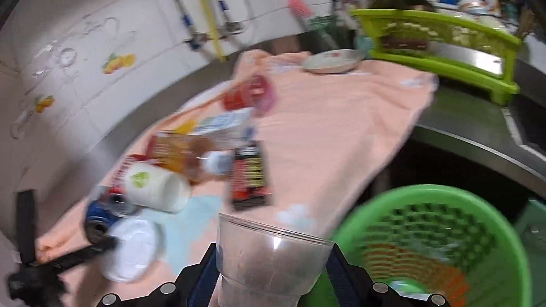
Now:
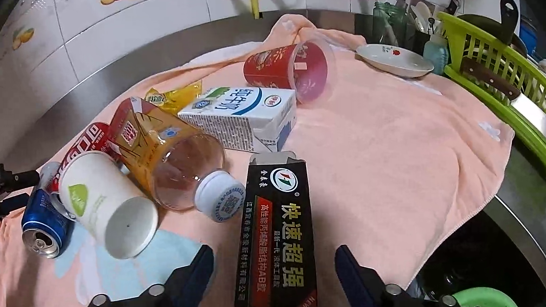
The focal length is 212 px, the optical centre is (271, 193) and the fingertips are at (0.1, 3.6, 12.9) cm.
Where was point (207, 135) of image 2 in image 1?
[206, 138]
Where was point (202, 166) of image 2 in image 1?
[205, 150]
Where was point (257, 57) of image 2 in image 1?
[230, 93]
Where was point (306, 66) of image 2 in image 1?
[263, 90]
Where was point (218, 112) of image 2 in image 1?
[210, 130]
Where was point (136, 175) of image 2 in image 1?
[171, 167]
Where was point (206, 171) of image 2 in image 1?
[208, 153]
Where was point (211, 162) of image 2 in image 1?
[210, 148]
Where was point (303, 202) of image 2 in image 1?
[262, 157]
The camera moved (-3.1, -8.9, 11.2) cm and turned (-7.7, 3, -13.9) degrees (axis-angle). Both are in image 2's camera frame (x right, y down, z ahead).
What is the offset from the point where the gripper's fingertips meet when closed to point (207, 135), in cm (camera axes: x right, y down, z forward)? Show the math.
Match in image 1: (206, 138)
Lens distortion: too large to triangulate
Estimated depth ≈ 13.9 cm
Right of the camera ≈ -4.5 cm
Down from the camera ≈ -4.1 cm
From the fingertips = (right, down, depth) − fingertips = (-4.5, -4.1, 13.9) − (0.1, 3.6, 12.9) = (-4.6, -7.7, 1.0) cm
Would the fingertips close on that exact spot? no
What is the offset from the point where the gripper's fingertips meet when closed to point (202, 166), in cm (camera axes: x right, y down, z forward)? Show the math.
Match in image 1: (205, 150)
Lens distortion: too large to triangulate
Estimated depth ≈ 13.7 cm
Right of the camera ≈ -4.7 cm
Down from the camera ≈ -1.9 cm
From the fingertips = (right, down, depth) − fingertips = (-4.7, -1.9, 13.7) − (0.1, 3.6, 12.9) = (-4.8, -5.5, 0.8) cm
Would the fingertips close on that exact spot? no
